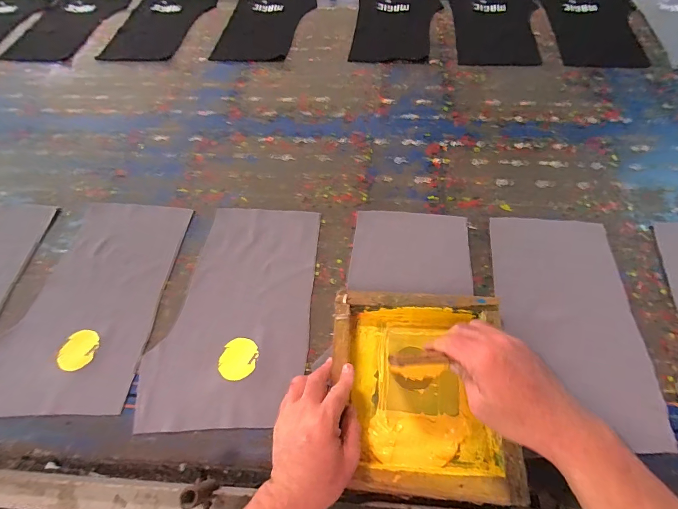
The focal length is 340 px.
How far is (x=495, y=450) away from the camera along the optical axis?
1.449 ft

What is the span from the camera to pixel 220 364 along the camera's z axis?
512 millimetres

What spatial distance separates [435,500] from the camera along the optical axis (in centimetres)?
39.9

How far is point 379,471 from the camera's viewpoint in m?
0.406

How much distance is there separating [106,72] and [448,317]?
0.974 meters

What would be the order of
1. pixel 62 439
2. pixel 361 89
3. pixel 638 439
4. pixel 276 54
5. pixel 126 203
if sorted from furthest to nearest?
pixel 276 54 > pixel 361 89 > pixel 126 203 > pixel 62 439 > pixel 638 439

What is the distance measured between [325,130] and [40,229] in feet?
1.882

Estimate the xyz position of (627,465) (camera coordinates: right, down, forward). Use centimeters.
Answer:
(23.3, 17.0, 26.9)

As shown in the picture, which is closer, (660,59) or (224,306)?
(224,306)

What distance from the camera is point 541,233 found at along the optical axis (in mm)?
577

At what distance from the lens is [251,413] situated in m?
0.492

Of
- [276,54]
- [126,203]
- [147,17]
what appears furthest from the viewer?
[147,17]

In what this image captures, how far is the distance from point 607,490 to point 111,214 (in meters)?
0.784

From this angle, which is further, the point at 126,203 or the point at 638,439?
the point at 126,203

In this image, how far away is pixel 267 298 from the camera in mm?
563

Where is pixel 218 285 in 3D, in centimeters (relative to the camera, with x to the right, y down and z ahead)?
(-20.1, 5.2, 57.6)

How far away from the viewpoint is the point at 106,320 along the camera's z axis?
559 millimetres

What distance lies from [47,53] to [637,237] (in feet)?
4.963

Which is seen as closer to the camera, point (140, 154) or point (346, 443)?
point (346, 443)

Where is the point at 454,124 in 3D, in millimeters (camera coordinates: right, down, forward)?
(249, -279, 712)

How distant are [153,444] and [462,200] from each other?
0.616 metres

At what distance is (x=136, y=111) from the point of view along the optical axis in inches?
29.97
